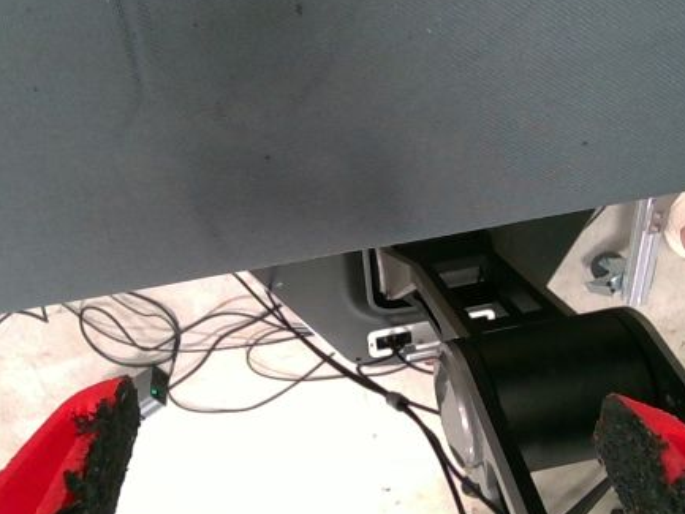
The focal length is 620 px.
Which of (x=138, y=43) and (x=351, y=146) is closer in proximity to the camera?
(x=138, y=43)

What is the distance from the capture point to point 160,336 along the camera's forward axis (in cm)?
134.4

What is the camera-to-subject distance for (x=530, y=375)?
50.0cm

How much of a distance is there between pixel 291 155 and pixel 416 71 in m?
0.046

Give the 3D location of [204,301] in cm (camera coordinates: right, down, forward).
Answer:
(-29.7, 9.5, 131.2)

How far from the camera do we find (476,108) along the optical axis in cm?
20.0

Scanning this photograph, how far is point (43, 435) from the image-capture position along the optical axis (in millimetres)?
73

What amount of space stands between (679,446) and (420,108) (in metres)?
0.137

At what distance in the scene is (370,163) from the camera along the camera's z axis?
204 millimetres

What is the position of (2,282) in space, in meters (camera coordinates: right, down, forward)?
(-0.117, 0.009, 0.204)

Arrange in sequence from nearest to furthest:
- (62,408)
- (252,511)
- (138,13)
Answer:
(62,408), (138,13), (252,511)

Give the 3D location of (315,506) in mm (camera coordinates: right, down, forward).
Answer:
(-78, 713, 1741)

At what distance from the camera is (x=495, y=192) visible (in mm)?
219

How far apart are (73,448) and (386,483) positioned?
177.1 centimetres

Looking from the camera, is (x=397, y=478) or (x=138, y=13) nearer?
(x=138, y=13)

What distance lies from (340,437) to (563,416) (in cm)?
116.6

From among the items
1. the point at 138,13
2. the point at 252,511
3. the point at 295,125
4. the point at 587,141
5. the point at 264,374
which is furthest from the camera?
the point at 252,511

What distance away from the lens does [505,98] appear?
0.655 ft

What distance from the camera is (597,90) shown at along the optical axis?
0.669ft

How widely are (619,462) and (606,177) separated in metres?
0.154

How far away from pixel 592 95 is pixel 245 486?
1.632 meters

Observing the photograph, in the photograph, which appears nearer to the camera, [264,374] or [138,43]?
[138,43]

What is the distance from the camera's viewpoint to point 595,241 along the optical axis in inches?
54.72
